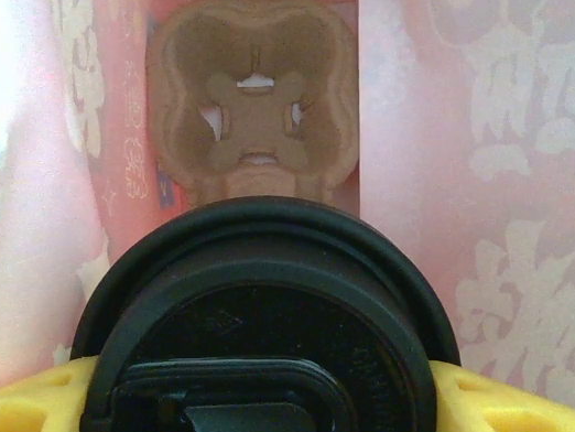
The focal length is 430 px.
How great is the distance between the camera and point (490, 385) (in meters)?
0.081

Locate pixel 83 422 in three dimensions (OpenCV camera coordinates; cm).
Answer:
(-3.6, 3.6, 7.2)

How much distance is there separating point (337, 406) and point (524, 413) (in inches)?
1.22

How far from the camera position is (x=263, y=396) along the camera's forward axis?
0.259 feet

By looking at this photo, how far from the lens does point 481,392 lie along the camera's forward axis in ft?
0.256

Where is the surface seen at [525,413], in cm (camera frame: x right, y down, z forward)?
(3.9, 3.3, 7.2)

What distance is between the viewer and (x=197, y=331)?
79mm

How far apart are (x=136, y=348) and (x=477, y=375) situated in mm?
65

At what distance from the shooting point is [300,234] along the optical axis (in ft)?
0.294

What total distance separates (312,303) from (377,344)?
0.047 feet

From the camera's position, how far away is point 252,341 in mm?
80

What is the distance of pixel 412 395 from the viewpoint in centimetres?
7.9

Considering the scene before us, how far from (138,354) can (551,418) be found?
71mm

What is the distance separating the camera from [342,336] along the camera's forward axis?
8.0 centimetres

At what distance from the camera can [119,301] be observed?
0.091 m

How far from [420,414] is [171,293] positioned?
0.167 feet

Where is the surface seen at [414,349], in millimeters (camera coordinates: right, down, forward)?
(23, 24, 79)
